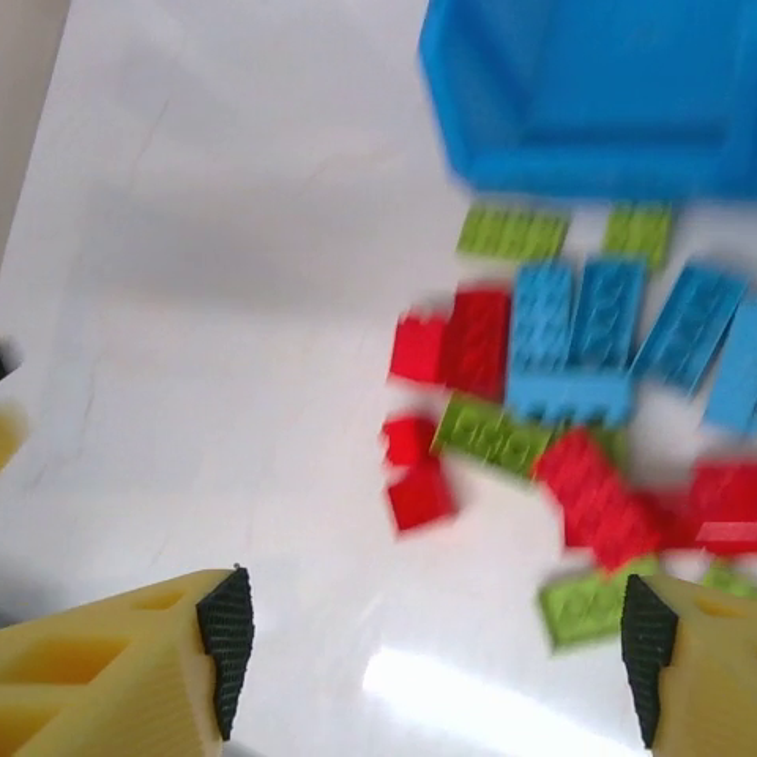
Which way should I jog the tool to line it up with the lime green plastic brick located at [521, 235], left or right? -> Right
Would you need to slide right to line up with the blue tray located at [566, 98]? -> Yes
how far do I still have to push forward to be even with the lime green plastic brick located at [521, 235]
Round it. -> 30 centimetres
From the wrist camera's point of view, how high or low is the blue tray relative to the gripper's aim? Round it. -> 6 centimetres up
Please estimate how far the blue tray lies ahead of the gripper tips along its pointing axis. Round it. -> 34 centimetres
